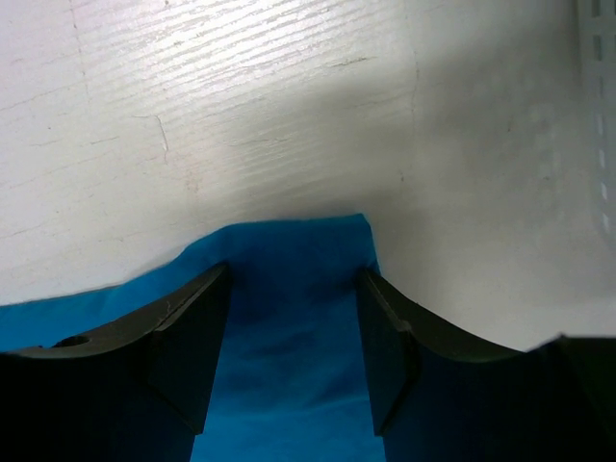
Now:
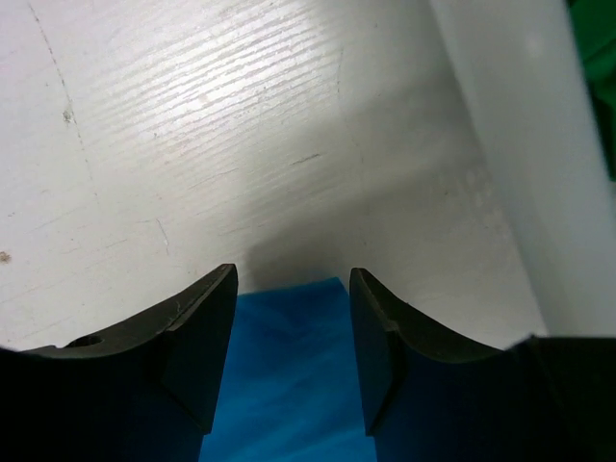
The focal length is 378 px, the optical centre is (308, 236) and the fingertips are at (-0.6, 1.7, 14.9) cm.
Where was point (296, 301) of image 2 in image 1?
[312, 237]
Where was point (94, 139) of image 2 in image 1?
out of view
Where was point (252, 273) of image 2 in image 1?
[266, 197]
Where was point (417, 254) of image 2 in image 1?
[459, 198]
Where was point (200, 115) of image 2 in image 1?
out of view
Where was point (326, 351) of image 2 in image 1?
[337, 301]
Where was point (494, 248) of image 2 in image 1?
[544, 204]
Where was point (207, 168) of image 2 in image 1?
[228, 59]
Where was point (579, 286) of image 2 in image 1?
out of view
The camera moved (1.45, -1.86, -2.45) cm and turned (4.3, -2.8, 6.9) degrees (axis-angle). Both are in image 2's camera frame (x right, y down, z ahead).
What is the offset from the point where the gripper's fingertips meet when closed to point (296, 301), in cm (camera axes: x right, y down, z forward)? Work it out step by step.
Same point in image 1: (312, 237)
Lens distortion: small
Without the rotation = (312, 237) rotated by (-4.3, 2.8, -6.9) degrees = (332, 264)
Disparity in y = 264 - 301 = -37 px
Pixels from centre = 264 - 236 = 28 px
Depth = (focal length · move down - pixels from centre · move ahead) / disparity = (378 · (-1.86) - 28 · (-2.45)) / (-37) = (-703.08 - (-68.6)) / (-37) = -634.48 / (-37) = 17.1 cm
Right of the camera = (x - centre x) · depth / focal length = (296 - 308) · 17.1 / 378 = -0.5 cm
Down from the camera = (y - centre y) · depth / focal length = (301 - 236) · 17.1 / 378 = 2.9 cm
Offset = (right, down, depth) - fingertips = (-0.5, 2.9, 17.1) - (-0.6, 1.7, 14.9) = (0.1, 1.2, 2.2) cm
If I closed now, would that point be between the fingertips? no
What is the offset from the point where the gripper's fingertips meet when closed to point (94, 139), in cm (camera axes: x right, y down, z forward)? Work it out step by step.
Same point in image 1: out of view, so can't triangulate
Depth by eye ≈ 15.3 cm
Right of the camera = (x - centre x) · depth / focal length = (94 - 308) · 15.3 / 378 = -8.7 cm
Down from the camera = (y - centre y) · depth / focal length = (139 - 236) · 15.3 / 378 = -3.9 cm
Offset = (right, down, depth) - fingertips = (-8.7, -3.9, 15.3) - (-0.6, 1.7, 14.9) = (-8.1, -5.6, 0.4) cm
If I closed now, would that point be between the fingertips? no
